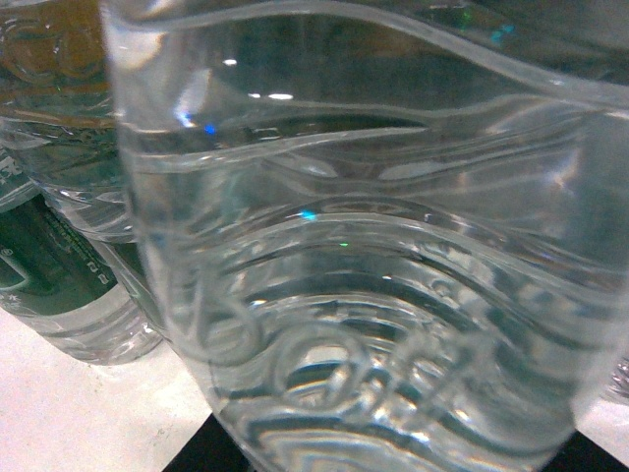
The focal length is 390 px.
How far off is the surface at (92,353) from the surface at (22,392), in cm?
Approximately 4.7 cm.
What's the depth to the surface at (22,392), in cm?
Approximately 20.2 cm.
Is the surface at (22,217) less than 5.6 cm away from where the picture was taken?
Nope.
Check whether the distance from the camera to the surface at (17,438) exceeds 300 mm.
Nope.
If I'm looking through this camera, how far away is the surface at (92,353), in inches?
Approximately 7.6 in.
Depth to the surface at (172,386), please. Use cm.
Approximately 19.8 cm.
